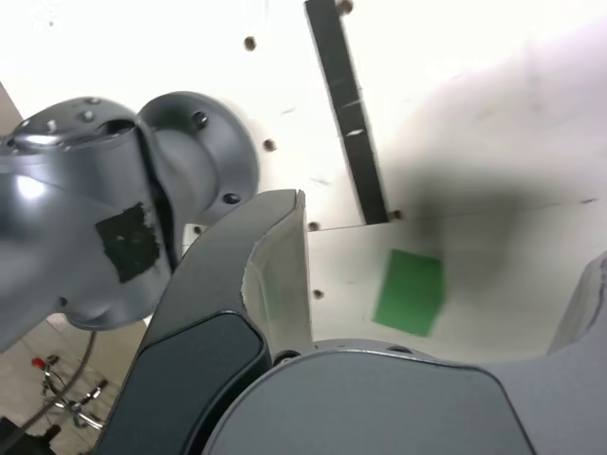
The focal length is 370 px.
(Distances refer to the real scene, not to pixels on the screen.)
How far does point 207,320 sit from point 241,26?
0.215 metres

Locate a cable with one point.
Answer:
(76, 373)

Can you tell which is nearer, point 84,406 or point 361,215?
point 361,215

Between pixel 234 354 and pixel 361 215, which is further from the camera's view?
pixel 361 215

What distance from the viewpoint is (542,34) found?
0.613ft

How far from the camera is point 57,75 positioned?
0.293 meters

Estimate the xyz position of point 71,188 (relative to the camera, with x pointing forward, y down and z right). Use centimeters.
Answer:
(17.0, -1.9, -10.6)

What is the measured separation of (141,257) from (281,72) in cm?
14.3

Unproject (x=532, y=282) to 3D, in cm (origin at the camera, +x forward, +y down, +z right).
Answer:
(25.5, 3.7, 16.1)

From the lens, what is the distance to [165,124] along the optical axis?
0.259 meters

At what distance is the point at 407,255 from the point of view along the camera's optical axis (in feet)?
0.888

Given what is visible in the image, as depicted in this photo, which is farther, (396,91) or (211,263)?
(396,91)

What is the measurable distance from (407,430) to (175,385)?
38mm

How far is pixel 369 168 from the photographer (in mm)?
251

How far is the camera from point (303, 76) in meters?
0.234

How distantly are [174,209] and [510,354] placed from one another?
0.899ft

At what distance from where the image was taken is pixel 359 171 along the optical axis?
25.4 cm

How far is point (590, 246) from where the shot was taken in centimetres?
23.1
